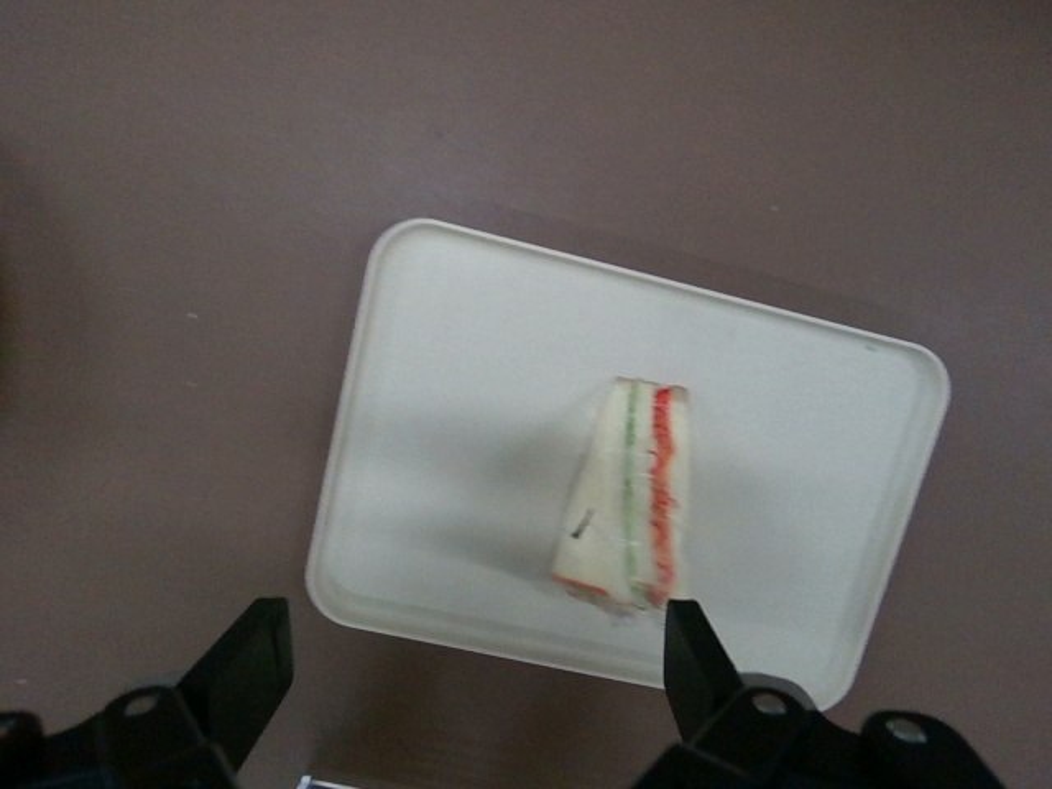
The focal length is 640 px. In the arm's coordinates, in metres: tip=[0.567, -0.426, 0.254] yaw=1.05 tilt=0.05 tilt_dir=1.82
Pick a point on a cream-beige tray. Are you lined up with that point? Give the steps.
Cream-beige tray: at (462, 413)
Where the gripper would land: (494, 436)
Gap right in the image ≈ -0.019 m
Gap up in the image ≈ 0.015 m
Image right, in the arm's axes = (cos(yaw), sin(yaw)) = (cos(1.05), sin(1.05)) = (0.498, 0.867)
Image up, in the arm's axes = (-sin(yaw), cos(yaw)) = (-0.867, 0.498)
Move = gap right * image right + gap up * image up = -0.019 * (0.498, 0.867) + 0.015 * (-0.867, 0.498) = (-0.022, -0.009) m
New position = tip + move = (0.567, -0.426) + (-0.022, -0.009) = (0.545, -0.435) m
Distance to move = sqrt((-0.022)^2 + (-0.009)^2) = 0.024 m
Lined up (within 0.02 m)? 0.024 >= 0.02, so no
